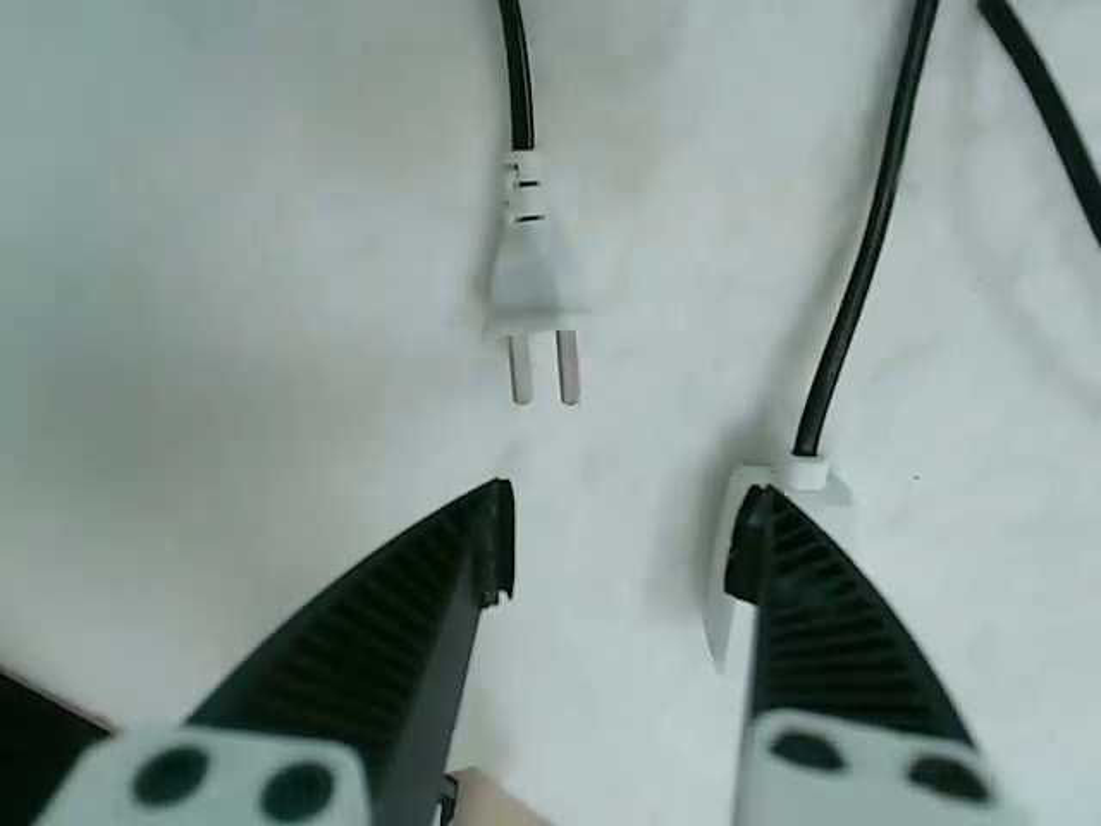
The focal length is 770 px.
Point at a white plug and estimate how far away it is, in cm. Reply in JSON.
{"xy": [537, 296], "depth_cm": 17.2}
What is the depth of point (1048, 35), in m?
0.152
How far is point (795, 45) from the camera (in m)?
0.153
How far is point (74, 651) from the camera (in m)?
0.213
